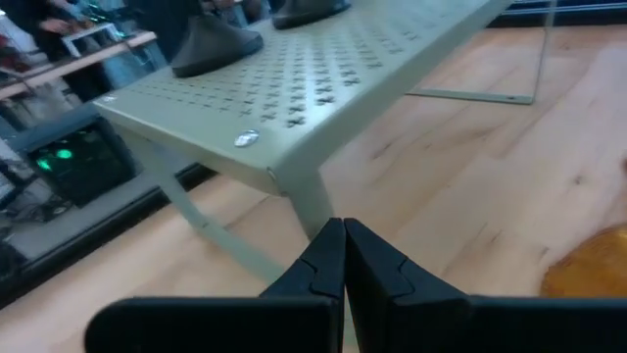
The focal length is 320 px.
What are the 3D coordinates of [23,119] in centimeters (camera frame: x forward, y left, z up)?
(218.0, 203.4, 42.1)

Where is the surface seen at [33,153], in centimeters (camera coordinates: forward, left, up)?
(199.8, 179.6, 16.8)

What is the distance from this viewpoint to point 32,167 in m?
2.02

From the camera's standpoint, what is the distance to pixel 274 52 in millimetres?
227

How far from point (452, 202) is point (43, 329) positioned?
1.184 feet

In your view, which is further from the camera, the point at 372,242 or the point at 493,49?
the point at 493,49

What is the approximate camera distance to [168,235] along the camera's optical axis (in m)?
0.33

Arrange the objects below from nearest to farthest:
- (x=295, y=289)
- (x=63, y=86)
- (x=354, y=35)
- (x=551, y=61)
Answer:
(x=295, y=289) < (x=354, y=35) < (x=551, y=61) < (x=63, y=86)

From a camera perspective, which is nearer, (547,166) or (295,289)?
(295,289)

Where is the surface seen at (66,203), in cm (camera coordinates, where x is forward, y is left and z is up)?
(229.9, 182.9, -17.3)

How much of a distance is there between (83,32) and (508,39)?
106.22 inches

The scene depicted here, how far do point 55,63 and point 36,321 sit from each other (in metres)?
2.57

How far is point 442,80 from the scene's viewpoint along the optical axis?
0.44m

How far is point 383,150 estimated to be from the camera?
0.34 m

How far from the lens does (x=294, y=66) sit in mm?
183

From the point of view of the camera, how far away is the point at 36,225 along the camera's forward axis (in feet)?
7.37

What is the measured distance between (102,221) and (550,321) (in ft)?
1.35

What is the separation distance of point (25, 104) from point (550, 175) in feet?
9.71

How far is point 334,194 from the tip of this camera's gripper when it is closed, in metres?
0.20

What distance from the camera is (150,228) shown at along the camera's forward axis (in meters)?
0.35

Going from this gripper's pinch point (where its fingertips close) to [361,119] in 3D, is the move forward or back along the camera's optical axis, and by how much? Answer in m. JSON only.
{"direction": "forward", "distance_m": 0.020}

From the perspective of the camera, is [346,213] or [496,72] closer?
[346,213]

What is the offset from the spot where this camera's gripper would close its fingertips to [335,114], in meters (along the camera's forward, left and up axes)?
(0.009, 0.003, 0.044)

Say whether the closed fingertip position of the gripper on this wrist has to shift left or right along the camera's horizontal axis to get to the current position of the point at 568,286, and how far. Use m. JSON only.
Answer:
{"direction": "right", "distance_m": 0.131}

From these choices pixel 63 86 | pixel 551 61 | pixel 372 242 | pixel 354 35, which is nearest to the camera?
pixel 372 242

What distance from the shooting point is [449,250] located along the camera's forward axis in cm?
22.1

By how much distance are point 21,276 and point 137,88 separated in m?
0.23
